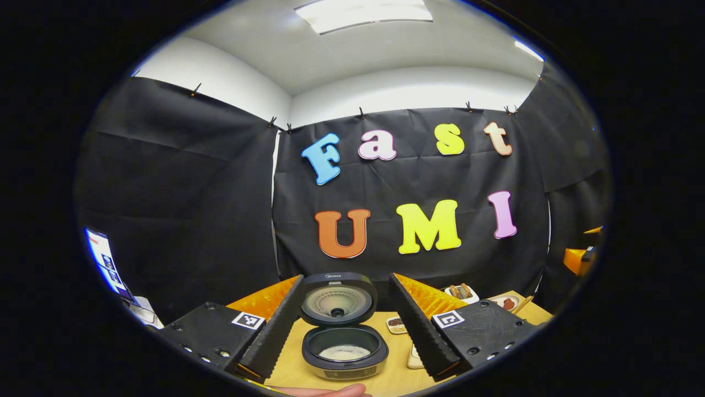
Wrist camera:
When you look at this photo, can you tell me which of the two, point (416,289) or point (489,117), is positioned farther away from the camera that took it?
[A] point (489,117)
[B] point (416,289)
[A] point (489,117)
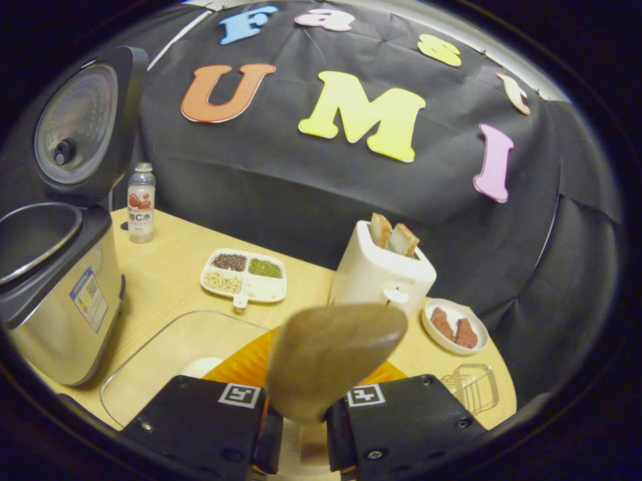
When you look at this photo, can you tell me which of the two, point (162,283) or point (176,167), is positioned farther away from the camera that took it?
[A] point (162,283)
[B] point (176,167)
[B] point (176,167)
